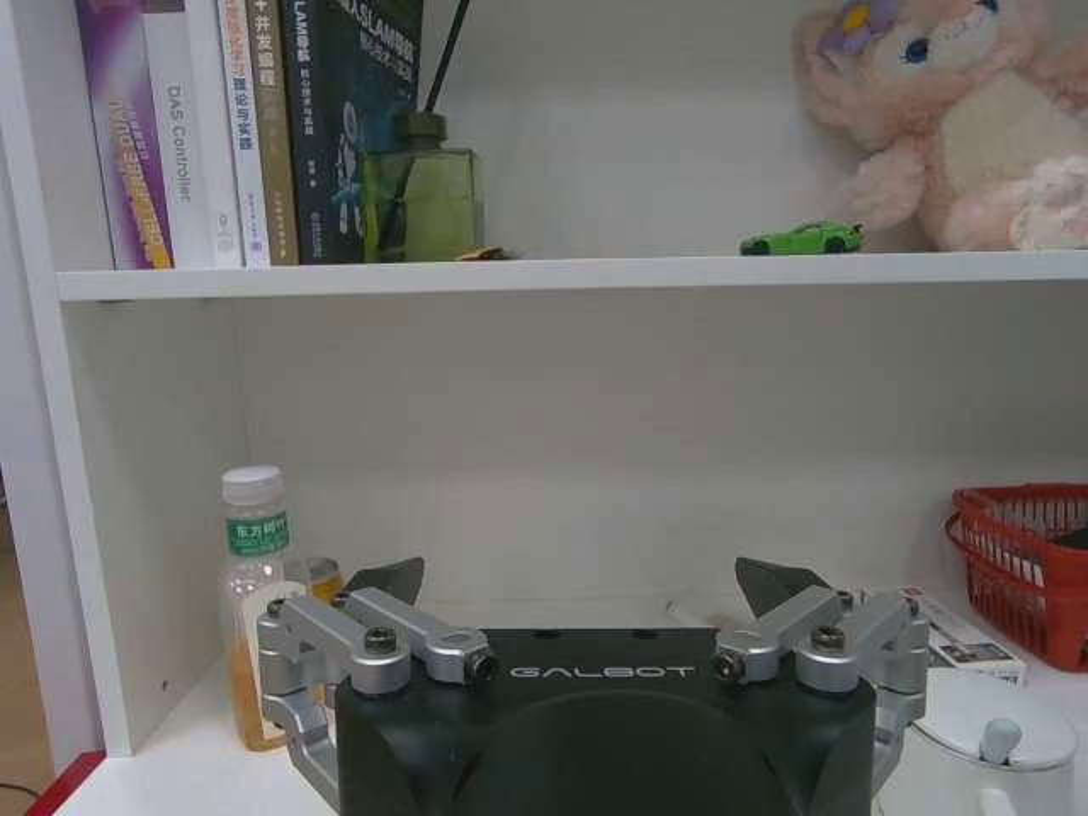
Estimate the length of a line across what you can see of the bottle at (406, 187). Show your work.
True size ≈ 8.9 cm
Edge pixels: (364, 187), (478, 187)
Apparent size = 478 − 364 = 114 px
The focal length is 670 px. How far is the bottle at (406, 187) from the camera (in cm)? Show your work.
Distance from the camera = focal length × true size ÷ apparent size = 670 × 8.9 ÷ 114 = 52.3 cm
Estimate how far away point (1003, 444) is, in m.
0.688
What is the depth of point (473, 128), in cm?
62.7
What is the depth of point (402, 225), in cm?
52.3
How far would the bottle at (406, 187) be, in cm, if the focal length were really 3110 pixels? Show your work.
Distance from the camera = focal length × true size ÷ apparent size = 3110 × 8.9 ÷ 114 = 242.8 cm
